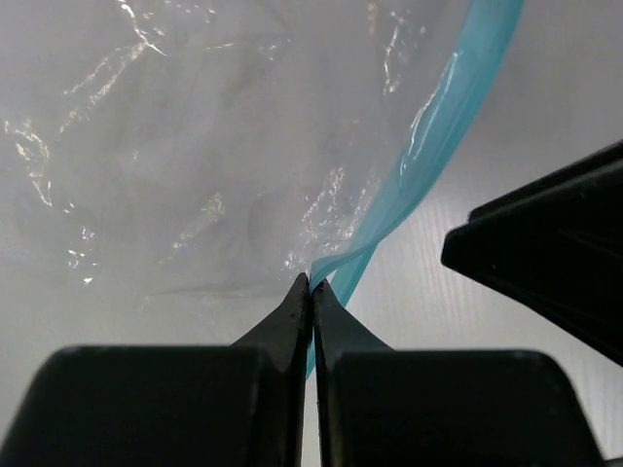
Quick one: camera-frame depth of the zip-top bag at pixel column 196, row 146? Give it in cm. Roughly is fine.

Approximately 20 cm.

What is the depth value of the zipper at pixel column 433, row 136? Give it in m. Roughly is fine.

Approximately 0.20 m.

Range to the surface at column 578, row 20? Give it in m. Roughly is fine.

Approximately 0.20 m.

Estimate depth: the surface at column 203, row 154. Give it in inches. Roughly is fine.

Approximately 8 in.

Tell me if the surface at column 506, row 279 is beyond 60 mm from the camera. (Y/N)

Y.

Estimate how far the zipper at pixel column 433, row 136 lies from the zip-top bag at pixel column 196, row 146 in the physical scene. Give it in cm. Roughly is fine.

Approximately 13 cm.

